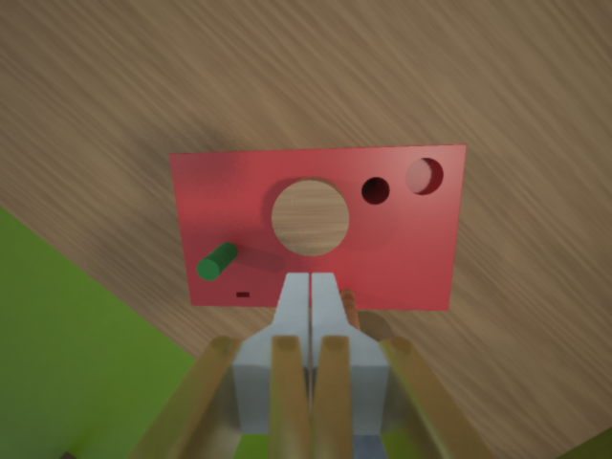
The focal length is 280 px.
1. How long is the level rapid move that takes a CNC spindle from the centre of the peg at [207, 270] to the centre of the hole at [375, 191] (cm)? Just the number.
11.5
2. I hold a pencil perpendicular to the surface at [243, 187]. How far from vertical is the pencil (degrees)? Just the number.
0
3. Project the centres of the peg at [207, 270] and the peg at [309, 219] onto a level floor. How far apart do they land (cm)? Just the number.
7.2
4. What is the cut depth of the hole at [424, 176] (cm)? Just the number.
1.3
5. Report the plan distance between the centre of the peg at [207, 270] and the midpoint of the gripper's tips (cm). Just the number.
7.1
